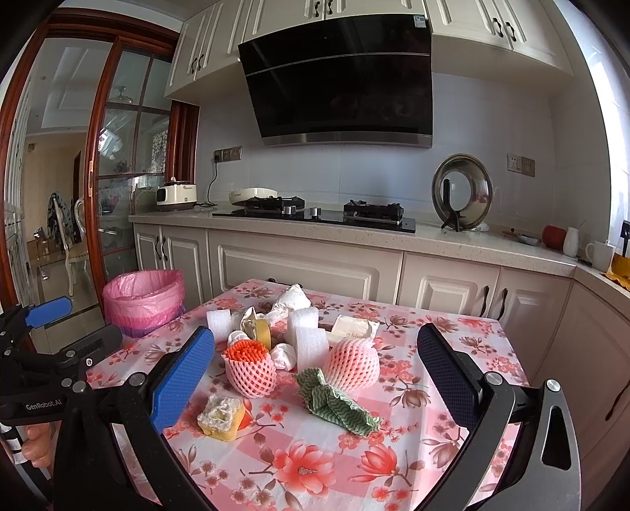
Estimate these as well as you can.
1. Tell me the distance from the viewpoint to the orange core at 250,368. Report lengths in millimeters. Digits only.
325
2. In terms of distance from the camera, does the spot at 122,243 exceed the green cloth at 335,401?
Yes
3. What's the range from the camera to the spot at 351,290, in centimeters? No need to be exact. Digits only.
74
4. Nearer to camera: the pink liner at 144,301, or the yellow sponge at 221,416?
yellow sponge
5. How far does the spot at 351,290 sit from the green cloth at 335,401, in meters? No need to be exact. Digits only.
0.47
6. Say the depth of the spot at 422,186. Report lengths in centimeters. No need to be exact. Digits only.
108
